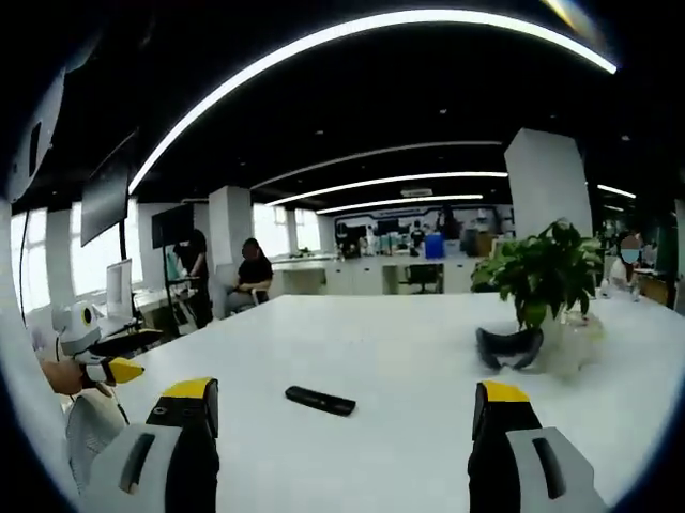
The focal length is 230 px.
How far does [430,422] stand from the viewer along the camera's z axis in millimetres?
297

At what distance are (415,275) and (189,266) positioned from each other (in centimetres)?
309.0

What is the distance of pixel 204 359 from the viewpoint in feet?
1.833

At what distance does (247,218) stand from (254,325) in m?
3.408

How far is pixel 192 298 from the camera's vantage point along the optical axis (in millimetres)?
1941

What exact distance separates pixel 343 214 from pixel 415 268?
95.20 inches

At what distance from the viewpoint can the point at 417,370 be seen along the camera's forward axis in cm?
46.5

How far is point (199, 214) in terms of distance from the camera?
3561 mm

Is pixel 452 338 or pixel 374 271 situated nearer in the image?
pixel 452 338

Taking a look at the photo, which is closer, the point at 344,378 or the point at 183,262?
the point at 344,378

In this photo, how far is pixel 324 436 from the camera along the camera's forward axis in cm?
29.7

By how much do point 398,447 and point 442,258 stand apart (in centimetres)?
291.4

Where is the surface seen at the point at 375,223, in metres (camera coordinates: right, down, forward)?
(0.704, -1.134, 4.966)

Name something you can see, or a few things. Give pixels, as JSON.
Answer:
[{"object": "potted plant", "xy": [545, 280]}]

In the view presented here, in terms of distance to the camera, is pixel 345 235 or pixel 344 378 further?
pixel 345 235

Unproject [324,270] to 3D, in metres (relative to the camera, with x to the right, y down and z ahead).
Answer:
(-0.254, -0.045, 3.033)

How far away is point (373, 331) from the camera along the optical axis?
725 millimetres

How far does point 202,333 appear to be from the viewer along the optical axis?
0.768 m
